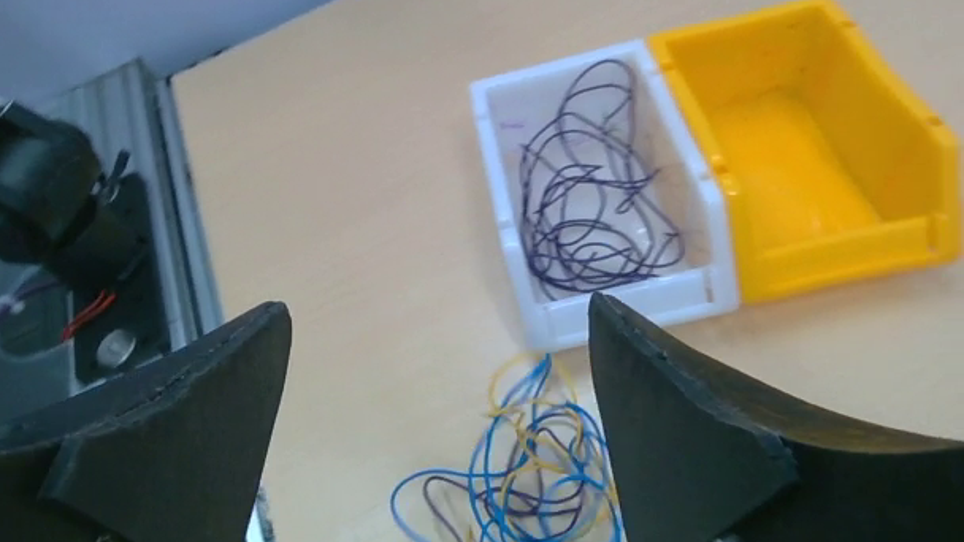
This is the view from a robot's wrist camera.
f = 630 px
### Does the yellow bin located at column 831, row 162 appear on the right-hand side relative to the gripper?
Yes

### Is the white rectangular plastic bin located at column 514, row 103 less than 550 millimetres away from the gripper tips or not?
Yes

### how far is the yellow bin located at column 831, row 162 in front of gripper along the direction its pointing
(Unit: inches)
Around 8.6 inches to go.

